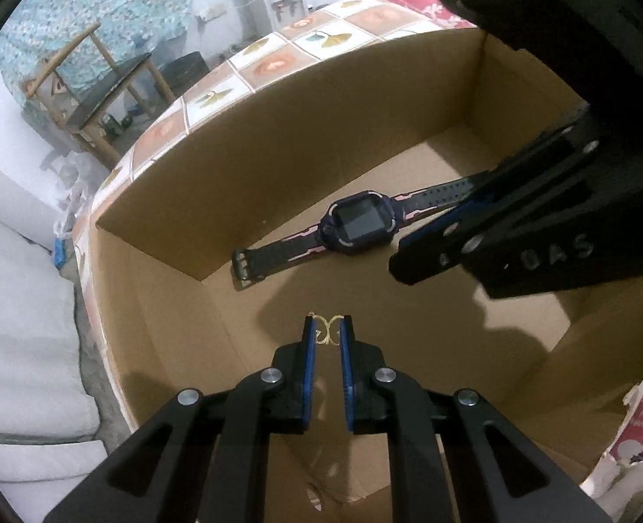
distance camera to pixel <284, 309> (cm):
18.7
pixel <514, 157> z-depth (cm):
10.2
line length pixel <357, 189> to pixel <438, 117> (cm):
10.1
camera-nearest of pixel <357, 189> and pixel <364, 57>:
pixel <364, 57>
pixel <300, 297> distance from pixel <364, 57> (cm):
16.0
